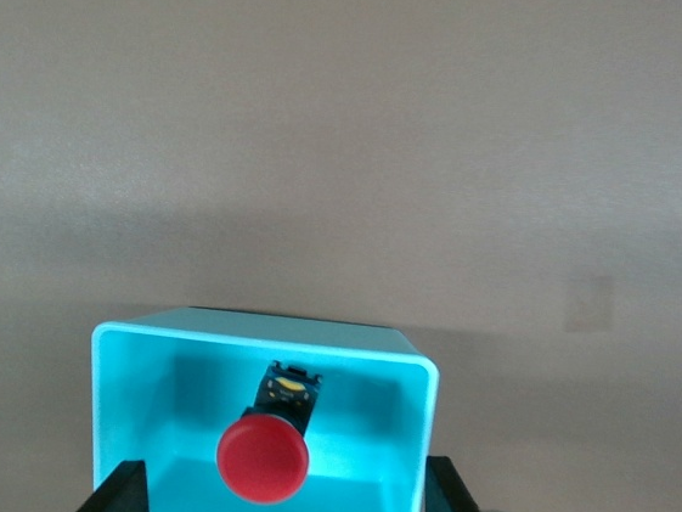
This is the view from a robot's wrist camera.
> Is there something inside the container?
Yes, there is something inside the container.
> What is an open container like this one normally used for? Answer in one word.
Storage
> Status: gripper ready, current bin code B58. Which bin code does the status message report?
The status message reports bin code B58.
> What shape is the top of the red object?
The top of the red object is round.
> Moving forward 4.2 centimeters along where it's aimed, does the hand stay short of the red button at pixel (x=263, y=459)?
Nope
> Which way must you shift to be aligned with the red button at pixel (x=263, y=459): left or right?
Left, that's it.
